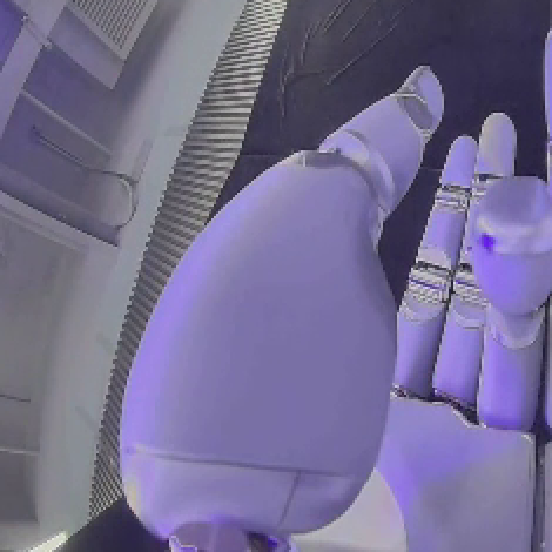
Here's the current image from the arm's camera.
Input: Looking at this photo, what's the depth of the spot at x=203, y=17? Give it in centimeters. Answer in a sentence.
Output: The spot at x=203, y=17 sits 177.5 cm from the camera.
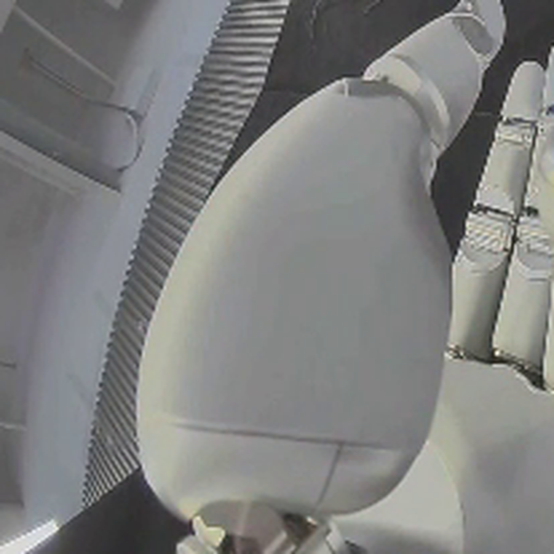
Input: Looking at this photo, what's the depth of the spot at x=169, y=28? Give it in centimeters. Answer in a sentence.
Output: The spot at x=169, y=28 sits 167.2 cm from the camera.
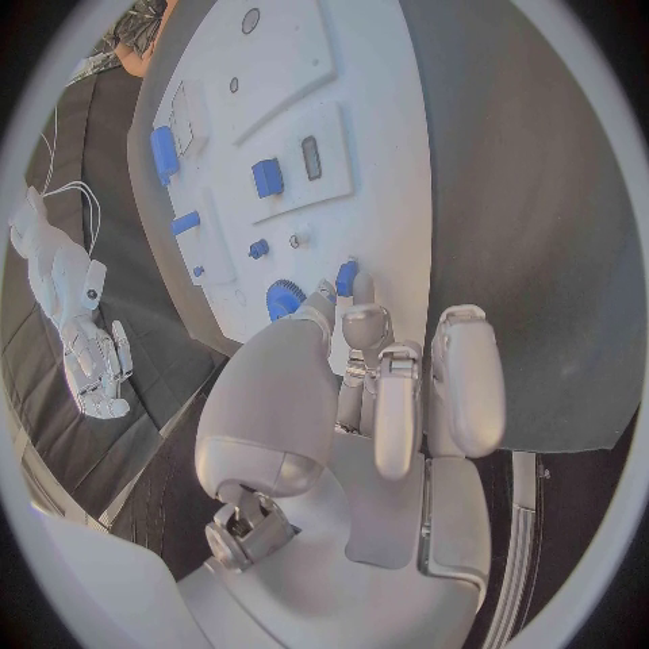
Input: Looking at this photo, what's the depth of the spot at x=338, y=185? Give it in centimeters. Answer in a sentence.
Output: The spot at x=338, y=185 sits 11.3 cm from the camera.
